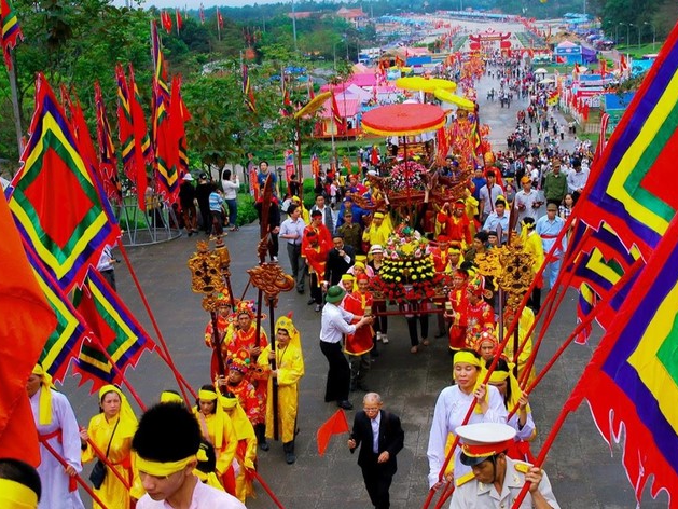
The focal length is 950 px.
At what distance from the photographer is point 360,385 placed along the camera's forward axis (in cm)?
1109

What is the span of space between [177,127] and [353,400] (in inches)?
388

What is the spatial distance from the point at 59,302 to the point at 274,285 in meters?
1.81

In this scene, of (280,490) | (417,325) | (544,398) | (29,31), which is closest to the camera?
(280,490)

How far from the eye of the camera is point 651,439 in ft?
13.7

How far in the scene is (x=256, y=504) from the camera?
838cm

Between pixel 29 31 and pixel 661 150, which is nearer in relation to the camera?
pixel 661 150

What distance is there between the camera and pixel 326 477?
347 inches

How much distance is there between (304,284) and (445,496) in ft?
33.3

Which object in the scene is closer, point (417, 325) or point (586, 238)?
point (586, 238)

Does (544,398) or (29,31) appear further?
(29,31)

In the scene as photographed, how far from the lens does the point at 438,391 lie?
10759 millimetres

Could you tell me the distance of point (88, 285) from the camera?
25.6 ft

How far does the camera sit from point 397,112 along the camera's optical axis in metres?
17.3

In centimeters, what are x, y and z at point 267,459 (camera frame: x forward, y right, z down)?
(925, -69, 199)

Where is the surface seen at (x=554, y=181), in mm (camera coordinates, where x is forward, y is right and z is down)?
(16807, 3820, -1289)

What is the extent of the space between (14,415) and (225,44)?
227 feet

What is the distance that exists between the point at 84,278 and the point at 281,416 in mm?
2525

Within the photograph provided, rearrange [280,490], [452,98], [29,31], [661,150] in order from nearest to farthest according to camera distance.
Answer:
[661,150] → [280,490] → [29,31] → [452,98]

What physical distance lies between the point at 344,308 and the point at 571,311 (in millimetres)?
4456

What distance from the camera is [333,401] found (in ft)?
34.9

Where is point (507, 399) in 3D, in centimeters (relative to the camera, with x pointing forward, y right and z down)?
(733, 130, 112)

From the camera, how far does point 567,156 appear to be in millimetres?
31209
